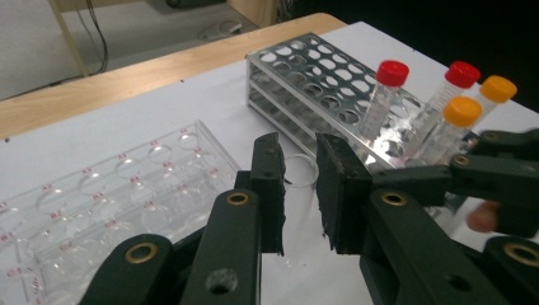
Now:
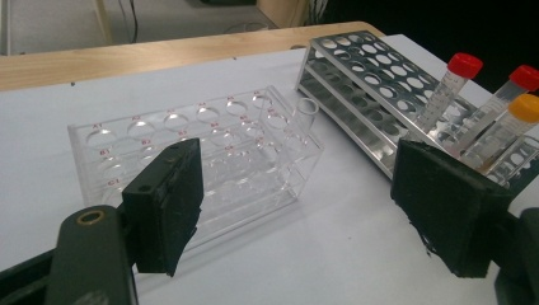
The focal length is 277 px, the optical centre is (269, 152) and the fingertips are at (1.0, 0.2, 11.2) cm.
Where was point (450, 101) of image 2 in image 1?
[390, 106]
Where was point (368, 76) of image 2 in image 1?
[309, 87]
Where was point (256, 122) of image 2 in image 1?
[181, 167]
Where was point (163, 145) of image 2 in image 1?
[75, 214]
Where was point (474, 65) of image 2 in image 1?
[401, 73]
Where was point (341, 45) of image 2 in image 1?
[281, 55]
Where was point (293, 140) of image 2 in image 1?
[220, 179]
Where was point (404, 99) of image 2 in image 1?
[347, 108]
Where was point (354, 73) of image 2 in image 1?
[293, 86]
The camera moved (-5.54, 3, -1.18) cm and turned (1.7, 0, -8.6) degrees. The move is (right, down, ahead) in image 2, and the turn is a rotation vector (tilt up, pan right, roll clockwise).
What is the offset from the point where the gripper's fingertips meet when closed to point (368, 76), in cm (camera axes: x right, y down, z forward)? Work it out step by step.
Match in image 1: (309, 87)
Lens distortion: small
Corrected for the turn = (309, 87) rotated by (-1.7, 0, 8.6) degrees = (317, 102)
Shift in x = 317 - 368 = -51 px
Pixels from centre = 317 - 269 = 48 px
Depth = (focal length · move right - pixels from centre · move ahead) / shift = (277 · (-5.54) - 48 · (-1.18)) / (-51) = (-1534.58 - (-56.64)) / (-51) = -1477.94 / (-51) = 29.0 cm
Right of the camera = (x - centre x) · depth / focal length = (368 - 269) · 29.0 / 277 = 10.4 cm
Down from the camera = (y - centre y) · depth / focal length = (76 - 152) · 29.0 / 277 = -8.0 cm
Offset = (right, down, depth) - fingertips = (10.4, -8.0, 29.0) - (1.0, 0.2, 11.2) = (9.4, -8.2, 17.8) cm
Is that point where the fingertips would close? no
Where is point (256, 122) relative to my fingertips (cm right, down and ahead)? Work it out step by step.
Match in image 1: (181, 167)
Lens distortion: small
Corrected for the turn = (181, 167) rotated by (-1.7, 0, 8.6) degrees = (179, 162)
Shift in x = 179 - 256 = -77 px
Pixels from centre = 179 - 269 = -90 px
Depth = (focal length · move right - pixels from centre · move ahead) / shift = (277 · (-5.54) - (-90) · (-1.18)) / (-77) = (-1534.58 - 106.2) / (-77) = -1640.78 / (-77) = 21.3 cm
Right of the camera = (x - centre x) · depth / focal length = (256 - 269) · 21.3 / 277 = -1.0 cm
Down from the camera = (y - centre y) · depth / focal length = (122 - 152) · 21.3 / 277 = -2.3 cm
Offset = (right, down, depth) - fingertips = (-1.0, -2.3, 21.3) - (1.0, 0.2, 11.2) = (-2.0, -2.5, 10.1) cm
Is that point where the fingertips would close? no
